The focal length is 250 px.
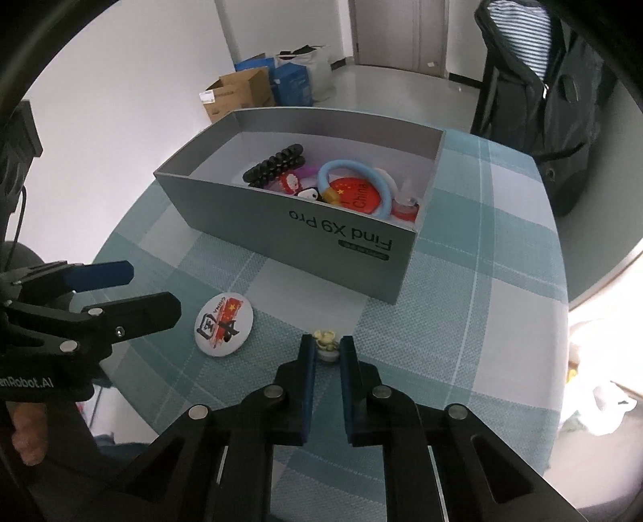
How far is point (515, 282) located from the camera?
0.131 metres

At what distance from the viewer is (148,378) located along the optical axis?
4.87 inches

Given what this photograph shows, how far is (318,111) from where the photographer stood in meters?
0.150

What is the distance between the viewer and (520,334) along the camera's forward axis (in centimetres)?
11.5

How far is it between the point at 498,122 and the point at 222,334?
0.437 metres

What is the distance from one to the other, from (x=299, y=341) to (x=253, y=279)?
2.04 inches

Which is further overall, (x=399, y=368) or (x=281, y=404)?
(x=399, y=368)

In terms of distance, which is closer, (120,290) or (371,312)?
(371,312)

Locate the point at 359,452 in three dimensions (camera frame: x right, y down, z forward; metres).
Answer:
(0.015, 0.084, 0.098)

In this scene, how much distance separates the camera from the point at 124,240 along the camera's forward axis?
193 mm

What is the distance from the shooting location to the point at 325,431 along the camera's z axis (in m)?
0.106

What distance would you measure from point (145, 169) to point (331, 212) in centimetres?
106.7

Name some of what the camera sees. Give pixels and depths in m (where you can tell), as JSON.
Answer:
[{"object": "white round China badge", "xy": [223, 323], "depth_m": 0.133}, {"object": "small cream flower-shaped trinket", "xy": [324, 339], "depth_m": 0.125}, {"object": "blue ring", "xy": [354, 187]}, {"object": "black coil hair tie", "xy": [275, 165]}, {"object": "grey box", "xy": [306, 241], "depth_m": 0.121}]

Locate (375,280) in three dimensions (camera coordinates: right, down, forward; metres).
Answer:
(0.023, 0.001, 0.122)

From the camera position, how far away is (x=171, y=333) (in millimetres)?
139

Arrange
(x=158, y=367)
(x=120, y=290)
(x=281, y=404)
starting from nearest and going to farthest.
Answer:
(x=281, y=404) → (x=158, y=367) → (x=120, y=290)

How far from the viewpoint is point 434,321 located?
0.128 meters

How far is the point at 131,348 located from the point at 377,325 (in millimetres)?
175
